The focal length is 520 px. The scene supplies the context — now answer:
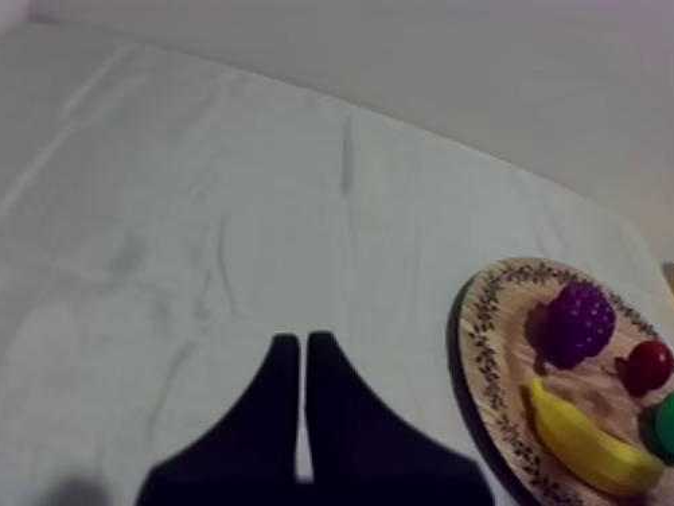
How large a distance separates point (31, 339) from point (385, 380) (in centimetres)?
24.5

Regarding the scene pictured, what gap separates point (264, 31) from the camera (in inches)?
24.27

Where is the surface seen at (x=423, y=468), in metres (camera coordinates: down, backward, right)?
(0.030, -0.067, 0.012)

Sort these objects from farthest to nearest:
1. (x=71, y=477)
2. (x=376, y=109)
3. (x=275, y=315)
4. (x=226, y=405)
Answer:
1. (x=376, y=109)
2. (x=275, y=315)
3. (x=226, y=405)
4. (x=71, y=477)

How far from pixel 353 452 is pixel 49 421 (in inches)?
10.40

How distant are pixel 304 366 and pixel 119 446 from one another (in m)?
0.209

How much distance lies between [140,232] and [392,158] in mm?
312

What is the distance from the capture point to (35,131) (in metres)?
0.434

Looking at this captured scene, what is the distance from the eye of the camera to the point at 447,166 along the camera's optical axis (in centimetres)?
62.9

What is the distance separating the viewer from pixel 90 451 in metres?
0.258

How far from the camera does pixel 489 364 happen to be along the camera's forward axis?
1.272 feet

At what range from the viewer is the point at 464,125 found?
0.680m

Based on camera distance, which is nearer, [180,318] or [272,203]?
[180,318]

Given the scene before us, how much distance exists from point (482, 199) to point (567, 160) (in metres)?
0.202

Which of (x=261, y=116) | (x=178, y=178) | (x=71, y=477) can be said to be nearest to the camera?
(x=71, y=477)

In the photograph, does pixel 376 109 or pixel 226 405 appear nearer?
pixel 226 405

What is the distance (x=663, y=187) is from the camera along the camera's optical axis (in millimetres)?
705

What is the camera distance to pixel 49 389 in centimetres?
27.5

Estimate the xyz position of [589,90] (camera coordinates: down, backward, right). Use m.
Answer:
(-0.218, -0.623, 0.347)

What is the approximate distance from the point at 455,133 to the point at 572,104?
0.568 feet

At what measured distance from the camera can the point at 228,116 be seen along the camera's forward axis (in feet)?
1.792

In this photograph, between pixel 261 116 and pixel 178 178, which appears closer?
pixel 178 178

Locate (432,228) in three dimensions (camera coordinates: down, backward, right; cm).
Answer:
(-2.5, -52.1, 9.6)
